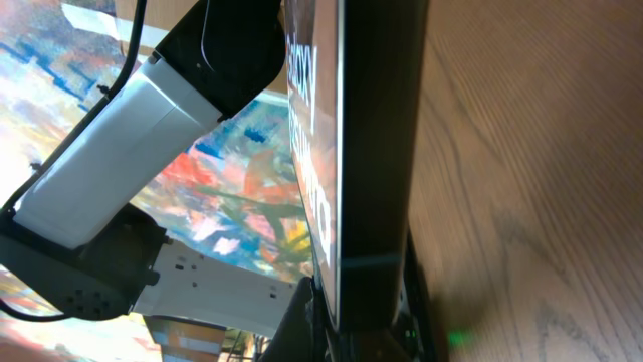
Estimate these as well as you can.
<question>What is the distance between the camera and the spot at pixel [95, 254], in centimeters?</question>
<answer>26.4 centimeters.</answer>
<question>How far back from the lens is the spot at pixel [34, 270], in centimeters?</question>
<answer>24.3 centimeters.</answer>
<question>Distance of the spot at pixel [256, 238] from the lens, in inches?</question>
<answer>52.3 inches.</answer>
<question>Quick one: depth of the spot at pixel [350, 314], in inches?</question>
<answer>2.4 inches.</answer>
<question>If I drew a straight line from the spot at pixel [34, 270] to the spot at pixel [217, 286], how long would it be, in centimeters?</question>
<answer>14.3 centimeters.</answer>
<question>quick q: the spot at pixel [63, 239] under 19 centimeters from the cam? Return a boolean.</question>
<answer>False</answer>
